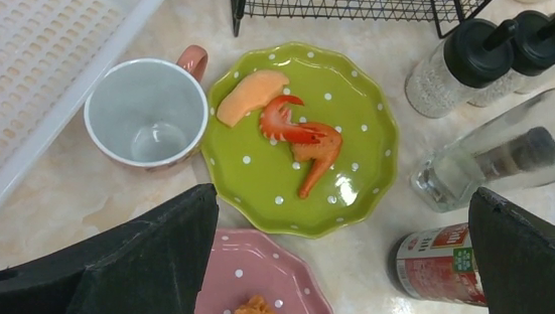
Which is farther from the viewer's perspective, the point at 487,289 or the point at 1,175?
the point at 1,175

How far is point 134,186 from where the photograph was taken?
0.41m

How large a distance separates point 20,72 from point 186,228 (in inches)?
14.18

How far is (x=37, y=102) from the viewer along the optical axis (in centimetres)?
40.7

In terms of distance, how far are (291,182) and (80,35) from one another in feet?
0.79

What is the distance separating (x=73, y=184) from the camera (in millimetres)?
400

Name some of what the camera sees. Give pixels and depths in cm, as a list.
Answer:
- green polka-dot plate [359, 162]: 43.6 cm
- mug [146, 114]: 39.9 cm
- pink plate [278, 274]: 39.6 cm

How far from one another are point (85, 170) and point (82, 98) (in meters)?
0.11

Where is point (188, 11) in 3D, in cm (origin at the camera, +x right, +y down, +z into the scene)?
(-8.9, -15.0, 45.8)

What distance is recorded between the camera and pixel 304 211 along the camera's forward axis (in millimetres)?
416

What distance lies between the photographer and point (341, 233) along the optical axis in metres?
0.42

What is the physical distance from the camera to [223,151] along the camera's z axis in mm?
417

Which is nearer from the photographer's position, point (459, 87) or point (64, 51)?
point (459, 87)

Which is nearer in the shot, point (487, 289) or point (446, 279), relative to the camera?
point (487, 289)

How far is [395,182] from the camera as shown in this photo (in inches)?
17.56

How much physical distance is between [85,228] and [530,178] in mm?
363

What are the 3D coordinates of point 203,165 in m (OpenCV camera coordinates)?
(-0.067, 0.008, 0.421)

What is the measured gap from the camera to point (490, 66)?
1.217 feet
